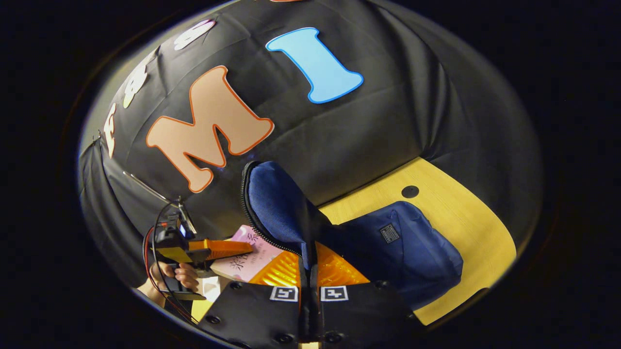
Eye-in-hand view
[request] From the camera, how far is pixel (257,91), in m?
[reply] 0.322 metres
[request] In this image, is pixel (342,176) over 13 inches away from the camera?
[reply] yes
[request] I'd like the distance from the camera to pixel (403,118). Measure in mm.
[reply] 388 millimetres
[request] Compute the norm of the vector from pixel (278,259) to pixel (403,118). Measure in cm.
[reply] 51.2 centimetres
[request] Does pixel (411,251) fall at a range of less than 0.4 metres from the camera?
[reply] yes
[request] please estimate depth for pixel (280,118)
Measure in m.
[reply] 0.368 metres
